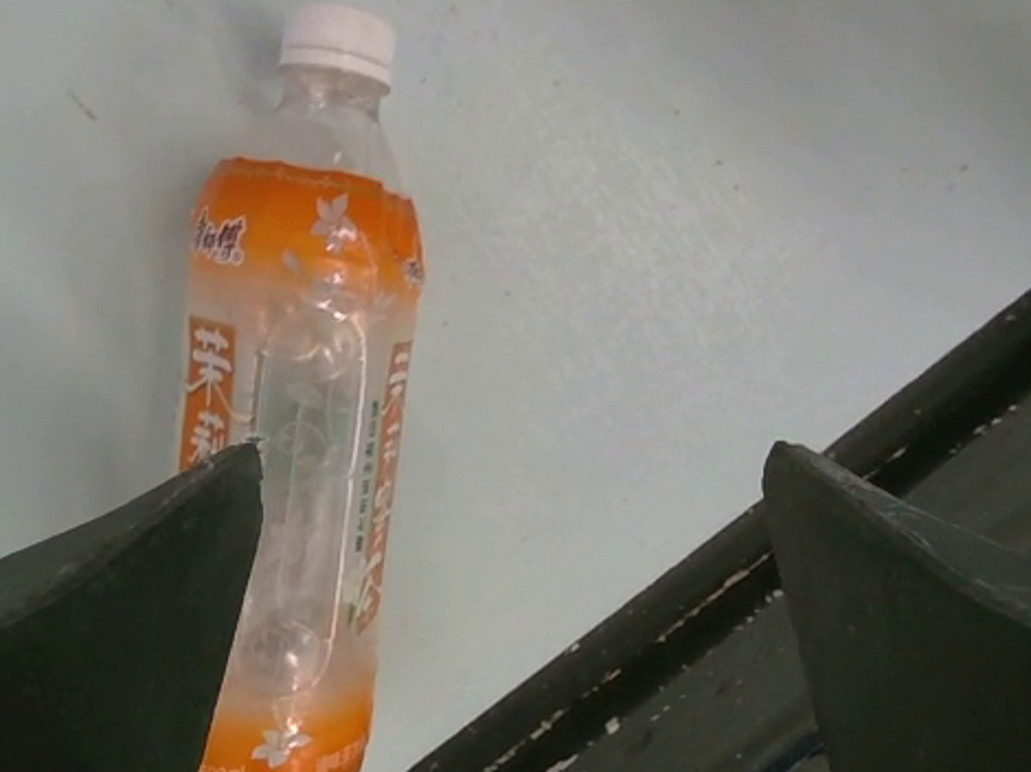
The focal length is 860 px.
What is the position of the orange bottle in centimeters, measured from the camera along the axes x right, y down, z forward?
-5.3, -2.9, 21.1
